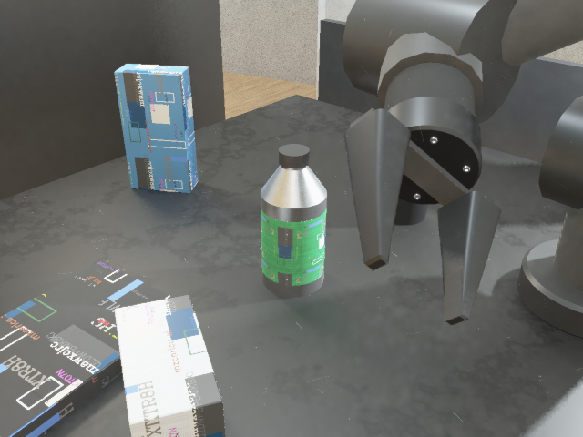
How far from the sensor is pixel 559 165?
53.4 centimetres

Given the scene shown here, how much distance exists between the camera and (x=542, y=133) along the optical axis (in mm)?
985

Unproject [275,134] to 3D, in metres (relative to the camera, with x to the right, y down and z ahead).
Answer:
(-0.027, -0.145, 1.015)

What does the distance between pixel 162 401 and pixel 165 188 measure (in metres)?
0.466

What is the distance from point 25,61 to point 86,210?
0.382 m

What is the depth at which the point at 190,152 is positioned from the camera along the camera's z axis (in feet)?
2.654

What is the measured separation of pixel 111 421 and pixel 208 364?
0.371 ft

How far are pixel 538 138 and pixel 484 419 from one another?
0.647 m

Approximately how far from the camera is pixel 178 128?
77.6 cm

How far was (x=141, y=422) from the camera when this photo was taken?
384 millimetres

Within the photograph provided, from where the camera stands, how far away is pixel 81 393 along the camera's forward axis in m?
0.489

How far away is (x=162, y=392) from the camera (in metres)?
0.405

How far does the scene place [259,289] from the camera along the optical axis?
0.631 meters

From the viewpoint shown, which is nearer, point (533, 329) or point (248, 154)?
point (533, 329)

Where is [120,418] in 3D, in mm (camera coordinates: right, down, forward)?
(-139, 162, 479)

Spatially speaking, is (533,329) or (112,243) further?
(112,243)

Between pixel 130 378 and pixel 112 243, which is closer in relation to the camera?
pixel 130 378
